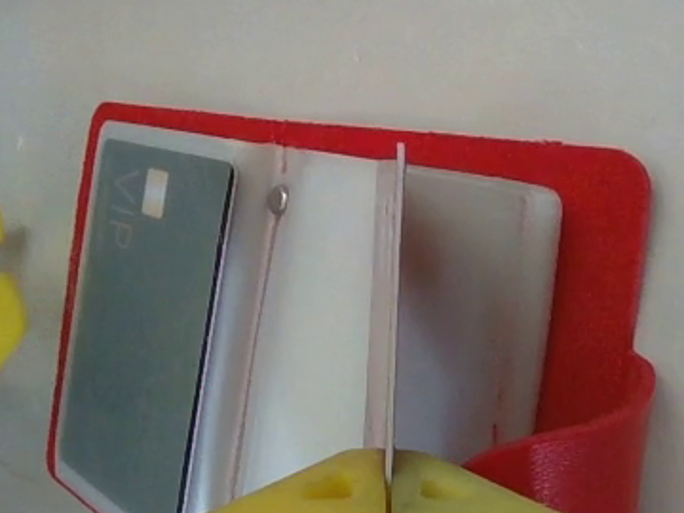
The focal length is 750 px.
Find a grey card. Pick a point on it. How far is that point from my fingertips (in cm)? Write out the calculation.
Where the fingertips would meet: at (389, 489), depth ~ 9.4 cm
Grey card: at (160, 211), depth ~ 17.1 cm
Ahead = object depth - fingertip depth = 17.1 - 9.4 = 7.7 cm
Right of the fingertips ~ -5.1 cm
Down from the fingertips ~ -3.6 cm
Distance = sqrt(ahead**2 + right**2 + down**2) = sqrt(7.7**2 + (-5.1)**2 + (-3.6)**2) = 9.9 cm
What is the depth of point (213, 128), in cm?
18.4
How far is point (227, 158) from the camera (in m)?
0.161
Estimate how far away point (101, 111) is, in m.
0.223
